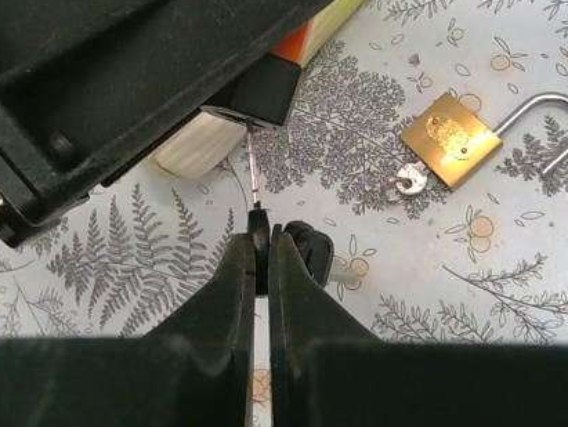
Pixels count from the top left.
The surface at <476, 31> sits 264 mm from the camera.
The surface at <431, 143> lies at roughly 255 mm from the camera.
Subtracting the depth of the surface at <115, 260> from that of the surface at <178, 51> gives -223 mm.
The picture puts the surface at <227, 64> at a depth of 115 mm.
